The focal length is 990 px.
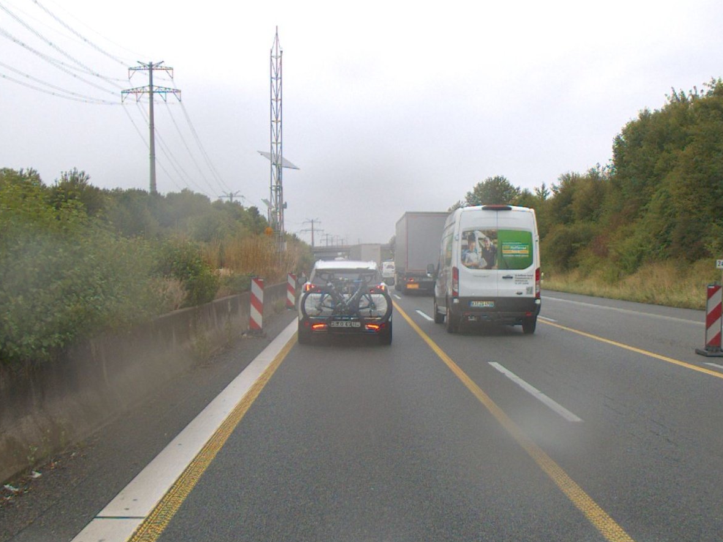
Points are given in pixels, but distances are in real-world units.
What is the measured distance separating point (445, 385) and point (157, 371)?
365 centimetres

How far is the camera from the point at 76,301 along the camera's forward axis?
8438 mm

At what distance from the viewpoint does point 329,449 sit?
27.0 ft

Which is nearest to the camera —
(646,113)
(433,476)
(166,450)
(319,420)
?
(433,476)

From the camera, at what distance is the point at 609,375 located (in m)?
13.7

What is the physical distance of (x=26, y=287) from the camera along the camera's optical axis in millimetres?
7275

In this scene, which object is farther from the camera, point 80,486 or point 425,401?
point 425,401

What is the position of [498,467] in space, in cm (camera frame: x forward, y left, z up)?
(746, -104, -142)

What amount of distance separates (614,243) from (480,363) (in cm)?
5576

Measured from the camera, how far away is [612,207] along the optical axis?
79.3m

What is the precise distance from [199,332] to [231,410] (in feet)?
15.9

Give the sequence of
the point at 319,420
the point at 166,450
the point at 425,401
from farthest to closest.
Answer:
the point at 425,401, the point at 319,420, the point at 166,450

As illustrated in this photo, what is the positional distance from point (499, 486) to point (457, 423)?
9.11 feet

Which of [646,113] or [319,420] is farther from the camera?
[646,113]

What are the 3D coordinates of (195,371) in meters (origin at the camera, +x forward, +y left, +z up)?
(13.82, 2.31, -1.34)

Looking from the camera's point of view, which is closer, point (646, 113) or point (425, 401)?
point (425, 401)

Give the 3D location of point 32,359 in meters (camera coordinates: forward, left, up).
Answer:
(7.32, 2.43, -0.62)

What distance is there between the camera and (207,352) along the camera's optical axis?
49.7 ft

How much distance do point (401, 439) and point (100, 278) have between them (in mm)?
3104

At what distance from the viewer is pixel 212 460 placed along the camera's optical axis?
25.3 feet

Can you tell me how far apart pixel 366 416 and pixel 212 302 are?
819 centimetres

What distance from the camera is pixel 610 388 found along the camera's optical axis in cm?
1243

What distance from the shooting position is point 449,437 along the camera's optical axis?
887 cm
